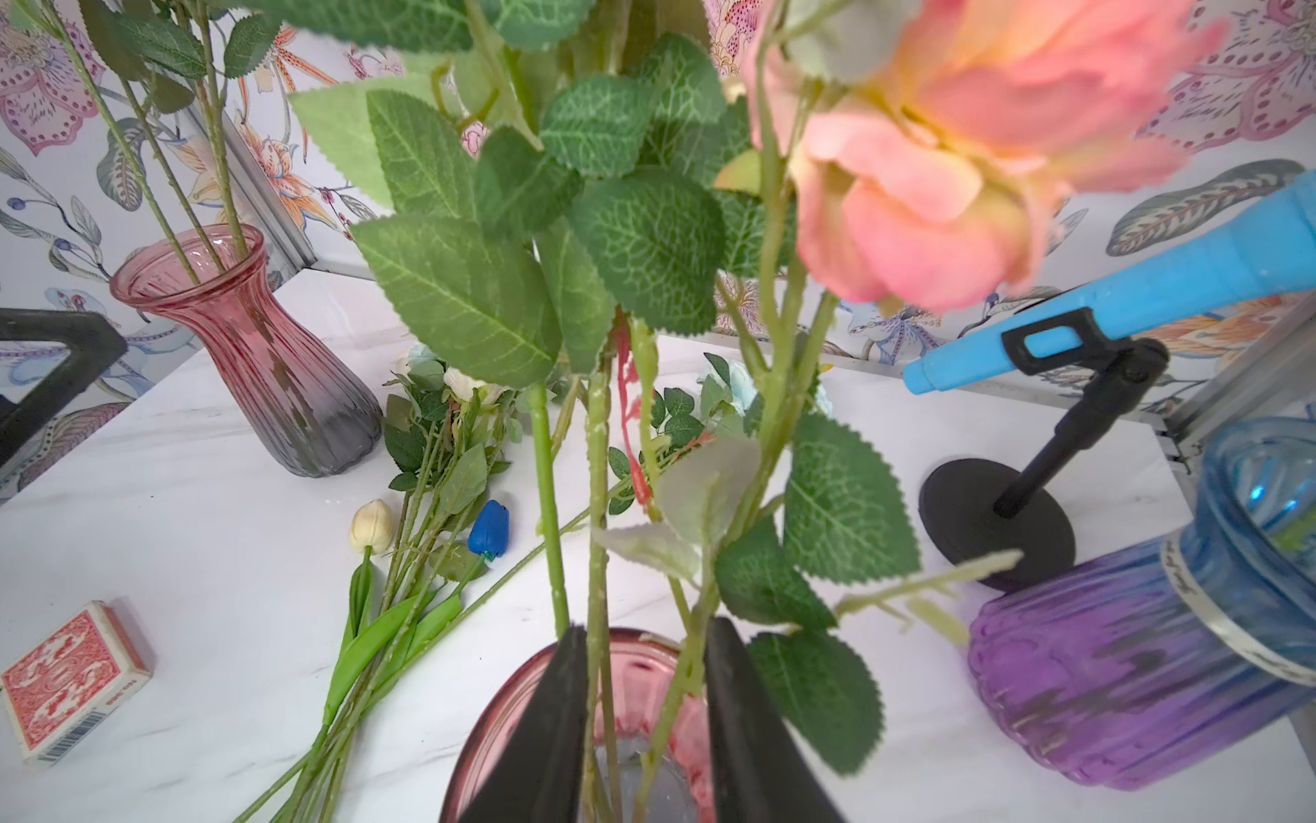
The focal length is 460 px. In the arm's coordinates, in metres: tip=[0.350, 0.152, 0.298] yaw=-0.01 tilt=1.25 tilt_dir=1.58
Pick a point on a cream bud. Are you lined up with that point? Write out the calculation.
Cream bud: pixel (371, 525)
Spot straight below the gripper: (671, 811)
Error right in the picture ≈ -0.260 m
Error up in the picture ≈ 0.179 m
Picture right, in the arm's axes = (cos(yaw), sin(yaw)) = (cos(-0.01), sin(-0.01)) = (1.000, -0.010)
Picture up, in the arm's axes = (-sin(yaw), cos(yaw)) = (0.010, 1.000)
Move = error right × picture right + error up × picture up = -0.260 × (1.000, -0.010) + 0.179 × (0.010, 1.000) = (-0.258, 0.182) m
Goal = tip + move = (0.350, 0.152) + (-0.258, 0.182) = (0.092, 0.334) m
Distance to move = √((-0.258)² + 0.182²) = 0.316 m
Lined up (within 0.02 m)? 0.316 ≥ 0.02, so no
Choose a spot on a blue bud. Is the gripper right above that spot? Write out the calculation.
Blue bud: pixel (490, 527)
Spot straight below the gripper: (671, 811)
Error right in the picture ≈ -0.150 m
Error up in the picture ≈ 0.173 m
Picture right, in the arm's axes = (cos(yaw), sin(yaw)) = (cos(-0.01), sin(-0.01)) = (1.000, -0.010)
Picture up, in the arm's axes = (-sin(yaw), cos(yaw)) = (0.010, 1.000)
Move = error right × picture right + error up × picture up = -0.150 × (1.000, -0.010) + 0.173 × (0.010, 1.000) = (-0.148, 0.174) m
Goal = tip + move = (0.350, 0.152) + (-0.148, 0.174) = (0.202, 0.326) m
Distance to move = √((-0.148)² + 0.174²) = 0.228 m
Lined up (within 0.02 m)? 0.228 ≥ 0.02, so no
